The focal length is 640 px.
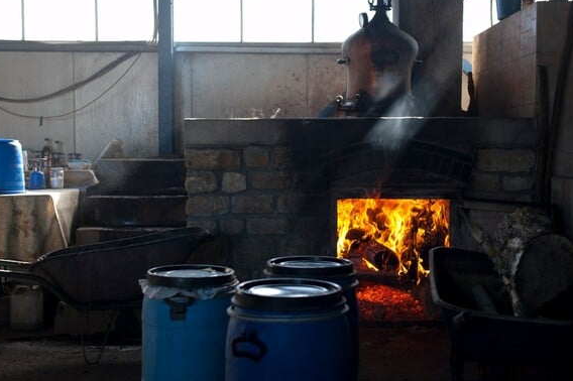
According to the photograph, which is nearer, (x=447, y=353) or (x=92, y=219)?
(x=447, y=353)

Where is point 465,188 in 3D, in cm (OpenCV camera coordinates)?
(143, -1, 511)

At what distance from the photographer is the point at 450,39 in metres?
6.14

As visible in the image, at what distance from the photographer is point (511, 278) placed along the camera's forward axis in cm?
347

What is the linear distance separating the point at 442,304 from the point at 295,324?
0.77 metres

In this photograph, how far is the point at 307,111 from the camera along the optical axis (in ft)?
32.9

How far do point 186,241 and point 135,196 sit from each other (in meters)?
3.39

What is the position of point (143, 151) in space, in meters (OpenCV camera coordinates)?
(-2.20, -0.60, 9.93)

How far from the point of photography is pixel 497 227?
4.64 m

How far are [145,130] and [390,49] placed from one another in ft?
17.7

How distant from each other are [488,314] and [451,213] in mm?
2527

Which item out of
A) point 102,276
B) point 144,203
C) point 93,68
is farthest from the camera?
point 93,68

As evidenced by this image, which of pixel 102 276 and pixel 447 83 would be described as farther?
pixel 447 83

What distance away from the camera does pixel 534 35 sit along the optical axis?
483 cm

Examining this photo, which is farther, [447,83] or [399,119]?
[447,83]

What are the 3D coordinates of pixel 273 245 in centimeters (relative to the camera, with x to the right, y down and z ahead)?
(-10, 44, 512)

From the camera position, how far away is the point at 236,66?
10.00 metres

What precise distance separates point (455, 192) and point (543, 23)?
1428mm

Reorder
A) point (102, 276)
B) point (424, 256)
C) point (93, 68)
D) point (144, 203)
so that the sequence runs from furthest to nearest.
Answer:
point (93, 68) > point (144, 203) > point (424, 256) > point (102, 276)

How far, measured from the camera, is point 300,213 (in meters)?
5.10

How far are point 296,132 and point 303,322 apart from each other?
7.99 feet

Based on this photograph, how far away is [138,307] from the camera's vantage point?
4647mm

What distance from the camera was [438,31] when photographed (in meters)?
6.13
